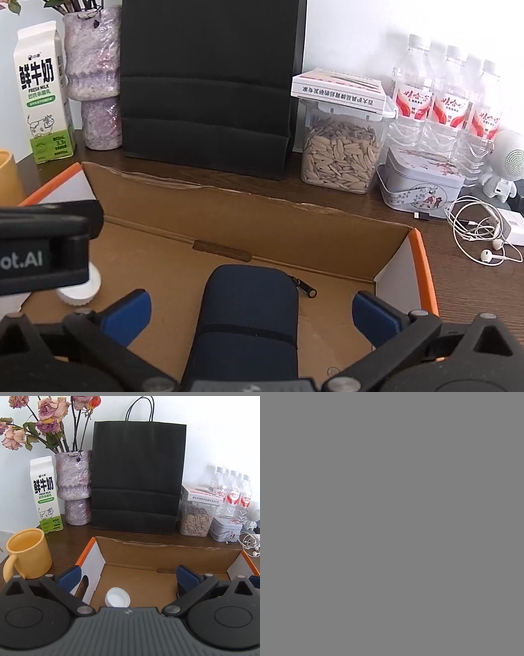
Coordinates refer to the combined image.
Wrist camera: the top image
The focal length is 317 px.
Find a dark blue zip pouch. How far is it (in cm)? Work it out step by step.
Position in the image: (248, 319)
Opposite edges: (197, 321), (298, 325)
Size in the image = √((298 − 197)² + (325 − 321)²) = 101 px
Actual size ≈ 7.0 cm
Depth = focal length × actual size / size in the image = 317 × 7.0 / 101 = 22.0 cm
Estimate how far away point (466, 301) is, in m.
0.26
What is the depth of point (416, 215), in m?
0.37
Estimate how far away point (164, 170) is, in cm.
44.2
